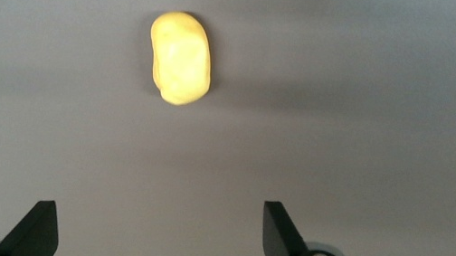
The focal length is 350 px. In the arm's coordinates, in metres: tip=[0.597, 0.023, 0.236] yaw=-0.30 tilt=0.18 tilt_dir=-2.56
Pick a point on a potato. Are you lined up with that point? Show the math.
Potato: pixel (180, 58)
Where the gripper would land: (197, 102)
Gap right in the picture ≈ -0.011 m
Gap up in the picture ≈ 0.054 m
Picture right, in the arm's axes = (cos(yaw), sin(yaw)) = (cos(-0.30), sin(-0.30)) = (0.955, -0.296)
Picture up, in the arm's axes = (-sin(yaw), cos(yaw)) = (0.296, 0.955)
Move = gap right × picture right + gap up × picture up = -0.011 × (0.955, -0.296) + 0.054 × (0.296, 0.955) = (0.005, 0.055) m
New position = tip + move = (0.597, 0.023) + (0.005, 0.055) = (0.602, 0.078) m
Length of the move = √(0.005² + 0.055²) = 0.055 m
Lined up (within 0.02 m)? 0.055 ≥ 0.02, so no
